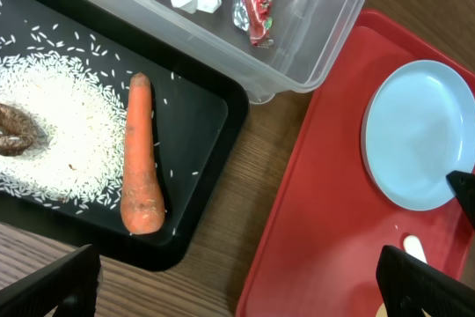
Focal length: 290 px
Q: Would swinging the camera right bring the carrot closer to the middle of the image?
A: no
Q: Swiping the carrot toward the gripper: right or left, from the camera's view?
A: right
